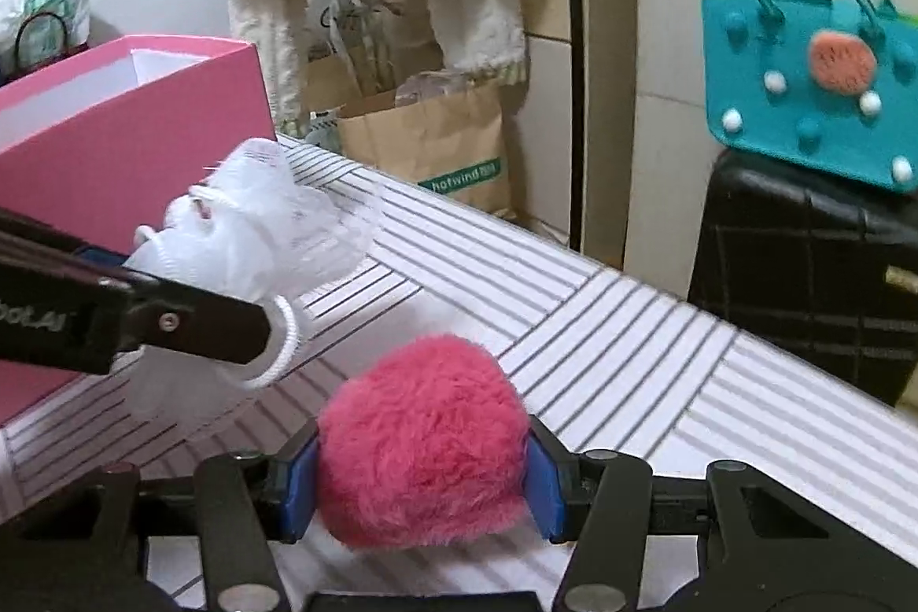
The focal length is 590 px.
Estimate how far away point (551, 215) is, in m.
1.30
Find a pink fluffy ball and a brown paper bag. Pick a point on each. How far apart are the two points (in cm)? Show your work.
Pink fluffy ball: pixel (422, 440), depth: about 12.2 cm
Brown paper bag: pixel (444, 145), depth: about 108.2 cm
Difference across the image: about 32.2 cm
Depth difference = 108.2 - 12.2 = 96.0 cm
Distance = sqrt(difference across the image^2 + depth difference^2) = sqrt(32.2^2 + 96.0^2) = 101.3 cm
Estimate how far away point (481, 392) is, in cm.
13.1
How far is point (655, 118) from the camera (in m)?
0.88
